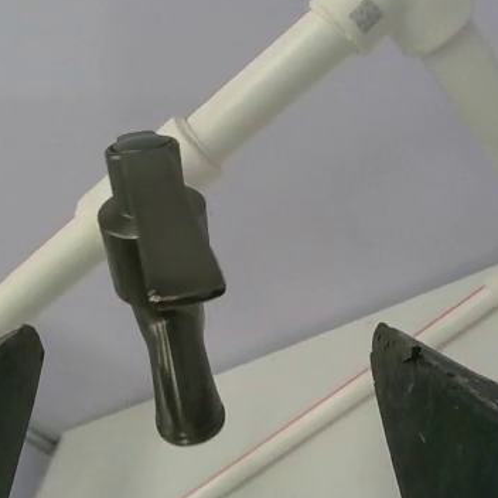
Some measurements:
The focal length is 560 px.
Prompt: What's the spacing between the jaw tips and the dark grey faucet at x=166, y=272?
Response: 5.3 cm.

